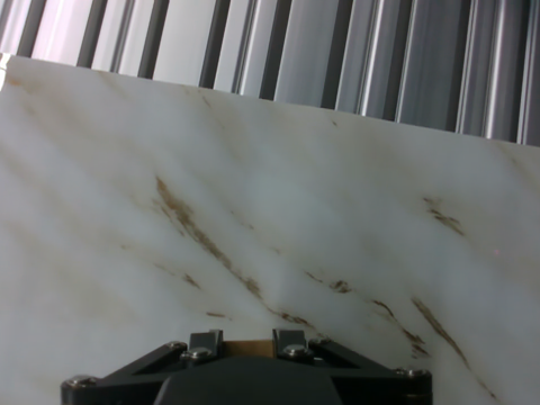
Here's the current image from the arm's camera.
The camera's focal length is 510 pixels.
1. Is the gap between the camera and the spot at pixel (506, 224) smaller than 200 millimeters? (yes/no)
no
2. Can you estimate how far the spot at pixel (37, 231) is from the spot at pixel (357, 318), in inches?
7.9
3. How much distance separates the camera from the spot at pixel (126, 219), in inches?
12.3
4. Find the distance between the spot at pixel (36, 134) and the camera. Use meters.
0.318
